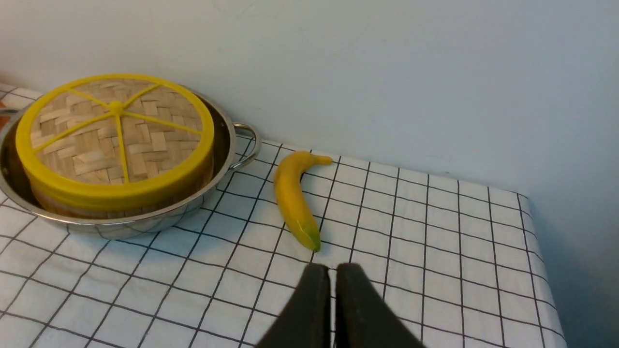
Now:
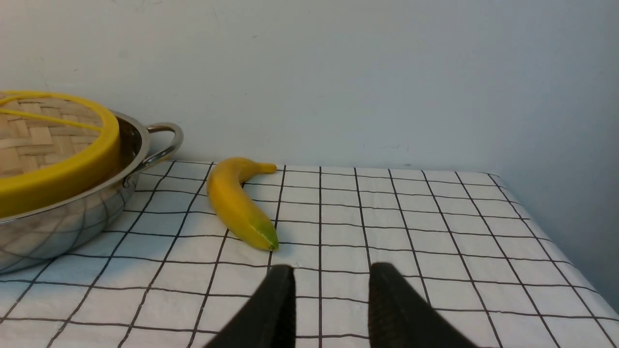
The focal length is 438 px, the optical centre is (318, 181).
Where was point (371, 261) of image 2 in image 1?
[387, 272]
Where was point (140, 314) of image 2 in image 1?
[219, 289]
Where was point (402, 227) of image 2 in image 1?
[421, 243]
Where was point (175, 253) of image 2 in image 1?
[245, 238]
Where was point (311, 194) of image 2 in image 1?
[356, 194]
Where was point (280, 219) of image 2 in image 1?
[326, 217]
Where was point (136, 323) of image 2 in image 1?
[215, 295]
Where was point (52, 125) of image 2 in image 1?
[166, 130]
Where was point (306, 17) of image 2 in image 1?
[380, 46]
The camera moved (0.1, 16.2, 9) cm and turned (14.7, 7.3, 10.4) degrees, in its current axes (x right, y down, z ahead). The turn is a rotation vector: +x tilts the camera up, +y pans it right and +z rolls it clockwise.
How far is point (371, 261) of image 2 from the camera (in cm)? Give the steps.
Match in image 1: (387, 272)
Lens distortion: small
Without the rotation = (387, 272) rotated by (-14.7, -7.3, -10.4) degrees = (361, 385)
Shift in y = 385 - 261 = 124 px
Pixels from centre = 385 - 181 = 204 px
Depth = (focal length * move down - pixels from centre * move ahead) / shift = (438 * 16.2 - 204 * 9) / 124 = (7095.6 - 1836) / 124 = 5259.6 / 124 = 42.4 cm
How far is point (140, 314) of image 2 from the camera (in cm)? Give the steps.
Match in image 1: (219, 289)
Lens distortion: small
Without the rotation = (219, 289) rotated by (-14.7, -7.3, -10.4) degrees = (179, 451)
Shift in y = 451 - 314 = 137 px
Pixels from centre = 451 - 181 = 270 px
Depth = (focal length * move down - pixels from centre * move ahead) / shift = (438 * 16.2 - 270 * 9) / 137 = (7095.6 - 2430) / 137 = 4665.6 / 137 = 34.1 cm
